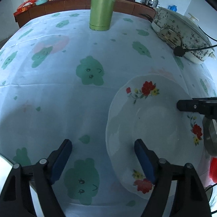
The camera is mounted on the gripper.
<question>What distance separates pixel (76, 76) from the camera?</question>
<answer>Pixel (76, 76) sits about 149 millimeters away.</answer>
<question>In this picture, how far from the camera is pixel (153, 98)?</question>
<answer>Depth: 147 millimeters.</answer>
<question>What distance is pixel (151, 94) from the camera at?</question>
<answer>Roughly 144 millimeters from the viewpoint.</answer>
<question>If I'm looking through this camera, how far away is pixel (109, 63)?</question>
<answer>Estimated at 170 millimeters.</answer>
